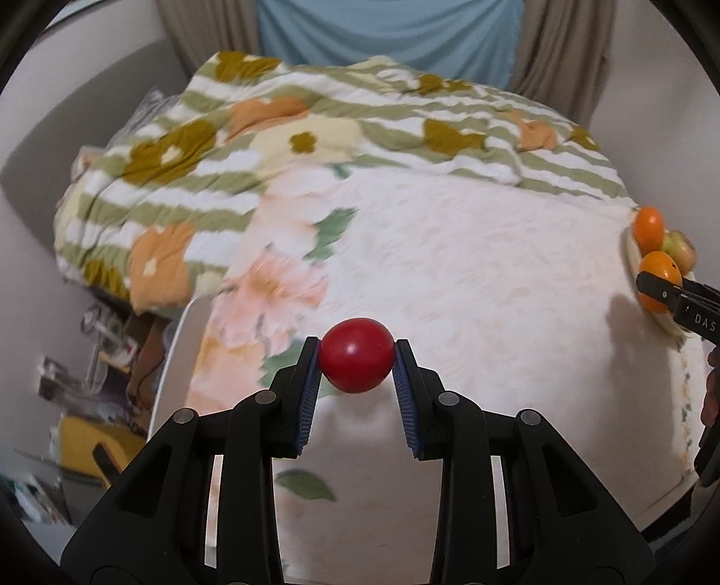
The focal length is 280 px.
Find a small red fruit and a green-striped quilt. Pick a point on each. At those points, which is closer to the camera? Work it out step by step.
Small red fruit: at (356, 356), depth ≈ 10.3 cm
Green-striped quilt: at (151, 226), depth ≈ 53.4 cm
Comparison: 10.3 < 53.4
Answer: small red fruit
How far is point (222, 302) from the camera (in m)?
0.216
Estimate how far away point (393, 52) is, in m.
1.058
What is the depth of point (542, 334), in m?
0.197
